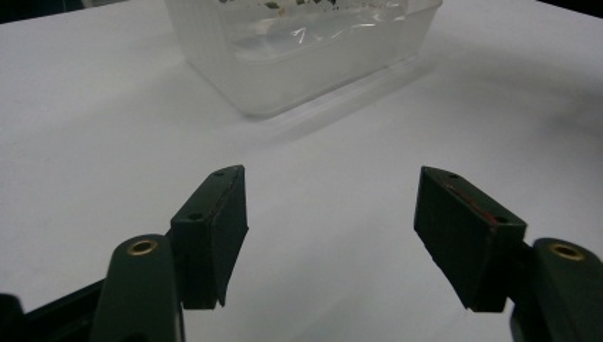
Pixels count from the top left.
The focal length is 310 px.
bin (x, y) ... (306, 54)
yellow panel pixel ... Yellow panel not visible.
far object the spot at pixel (359, 325) vs the spot at pixel (531, 277) ... The spot at pixel (359, 325).
